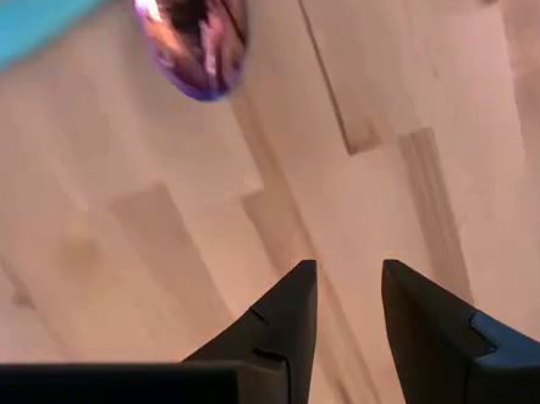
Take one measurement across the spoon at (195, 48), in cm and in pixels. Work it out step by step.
True size ≈ 3.6 cm
Edges: (150, 48), (246, 48)
Size in the image = 246 - 150 = 96 px
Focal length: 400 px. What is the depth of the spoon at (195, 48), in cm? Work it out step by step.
Distance from the camera = focal length * true size / size in the image = 400 * 3.6 / 96 = 15.0 cm
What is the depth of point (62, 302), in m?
0.202
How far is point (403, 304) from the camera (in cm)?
8.8
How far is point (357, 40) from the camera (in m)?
0.179
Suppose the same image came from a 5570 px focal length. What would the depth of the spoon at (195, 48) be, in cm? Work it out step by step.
Distance from the camera = focal length * true size / size in the image = 5570 * 3.6 / 96 = 208.9 cm
